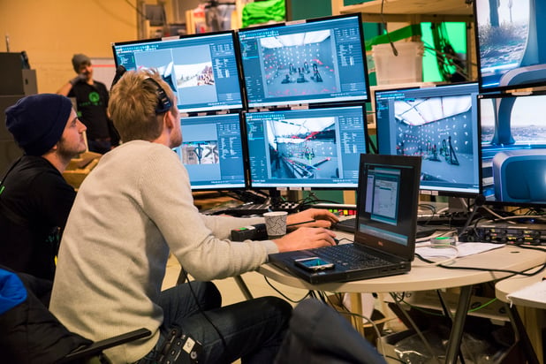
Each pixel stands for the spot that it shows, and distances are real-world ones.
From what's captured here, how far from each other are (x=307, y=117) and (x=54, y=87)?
7.07m

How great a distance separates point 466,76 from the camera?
11.4 feet

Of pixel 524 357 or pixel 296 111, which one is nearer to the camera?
pixel 524 357

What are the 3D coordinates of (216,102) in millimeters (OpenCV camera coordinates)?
(-264, -367, 3037)

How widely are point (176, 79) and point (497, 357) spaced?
184cm

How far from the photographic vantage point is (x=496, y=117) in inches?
83.6

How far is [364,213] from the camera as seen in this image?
2059 mm

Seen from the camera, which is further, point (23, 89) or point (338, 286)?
point (23, 89)

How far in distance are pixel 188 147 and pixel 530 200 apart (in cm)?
159

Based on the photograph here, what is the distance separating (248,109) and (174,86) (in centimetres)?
39

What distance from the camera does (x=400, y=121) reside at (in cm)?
246

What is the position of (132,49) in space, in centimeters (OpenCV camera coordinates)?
(-67, -63, 311)

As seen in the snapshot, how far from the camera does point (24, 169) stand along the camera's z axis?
2398 mm

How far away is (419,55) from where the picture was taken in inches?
125

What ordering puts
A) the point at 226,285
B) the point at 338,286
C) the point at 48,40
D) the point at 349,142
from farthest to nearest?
the point at 48,40
the point at 226,285
the point at 349,142
the point at 338,286

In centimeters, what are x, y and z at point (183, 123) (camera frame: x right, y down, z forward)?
(-42, -28, 308)

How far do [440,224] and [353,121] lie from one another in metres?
0.59

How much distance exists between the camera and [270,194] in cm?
302

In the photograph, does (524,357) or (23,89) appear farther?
(23,89)

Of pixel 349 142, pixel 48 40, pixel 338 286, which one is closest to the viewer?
pixel 338 286

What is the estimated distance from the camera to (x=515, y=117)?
208 centimetres

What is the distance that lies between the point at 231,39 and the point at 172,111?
101 cm

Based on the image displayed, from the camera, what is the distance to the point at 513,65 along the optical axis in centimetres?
217
